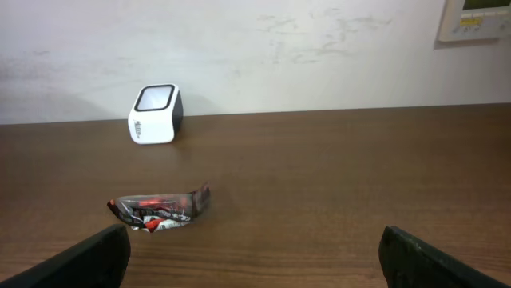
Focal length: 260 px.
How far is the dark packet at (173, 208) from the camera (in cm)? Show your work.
Real size ≈ 11.5 cm
Endpoints: (118, 217), (208, 203)
Apparent size = √((208 − 118)² + (217 − 203)²) = 91 px
Distance from the camera = focal length × real size ÷ apparent size = 260 × 11.5 ÷ 91 = 32.9 cm
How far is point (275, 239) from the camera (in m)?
0.301
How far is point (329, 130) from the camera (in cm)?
52.2
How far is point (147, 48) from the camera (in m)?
0.574
